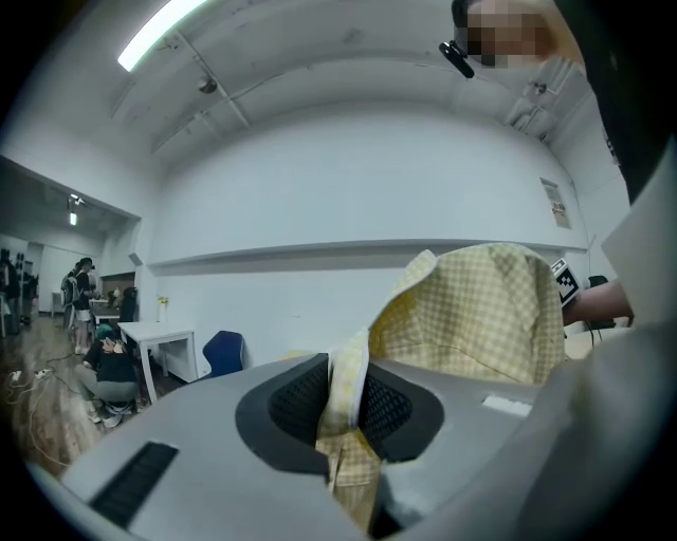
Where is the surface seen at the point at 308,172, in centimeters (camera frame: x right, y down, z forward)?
(-22.8, -77.9, 112.7)

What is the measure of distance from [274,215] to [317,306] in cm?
76.4

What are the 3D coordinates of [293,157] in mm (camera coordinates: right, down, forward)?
(-373, -973, 1170)

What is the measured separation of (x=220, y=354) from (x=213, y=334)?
28.8 centimetres

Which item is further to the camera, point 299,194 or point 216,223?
point 216,223

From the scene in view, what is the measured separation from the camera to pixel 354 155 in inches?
42.64

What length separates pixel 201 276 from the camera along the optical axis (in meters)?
1.35

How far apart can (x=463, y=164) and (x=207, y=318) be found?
2.67 m

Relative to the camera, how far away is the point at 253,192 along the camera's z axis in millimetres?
1193

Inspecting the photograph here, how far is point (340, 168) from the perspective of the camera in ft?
3.57

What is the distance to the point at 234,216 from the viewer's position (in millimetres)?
1197

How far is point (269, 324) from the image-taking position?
3.865ft

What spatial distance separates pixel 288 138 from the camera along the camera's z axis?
1.21 m

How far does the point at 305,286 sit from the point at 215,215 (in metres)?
1.12

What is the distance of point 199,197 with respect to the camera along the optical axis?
132.7cm

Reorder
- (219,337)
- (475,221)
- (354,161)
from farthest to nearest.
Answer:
(219,337)
(354,161)
(475,221)

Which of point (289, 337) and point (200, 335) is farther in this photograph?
point (200, 335)

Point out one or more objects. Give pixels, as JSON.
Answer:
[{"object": "cloth", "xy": [344, 407]}]
